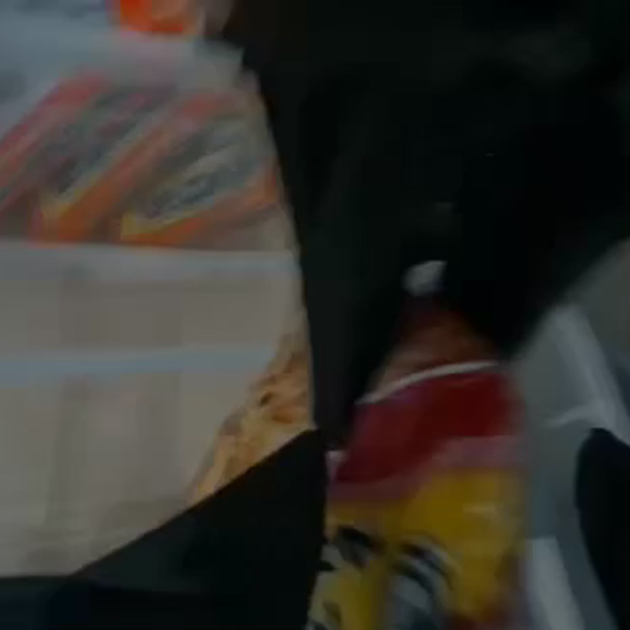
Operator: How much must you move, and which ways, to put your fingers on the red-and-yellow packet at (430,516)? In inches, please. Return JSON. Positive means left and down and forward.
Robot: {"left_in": 0.2, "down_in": 0.3, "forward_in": -0.1}
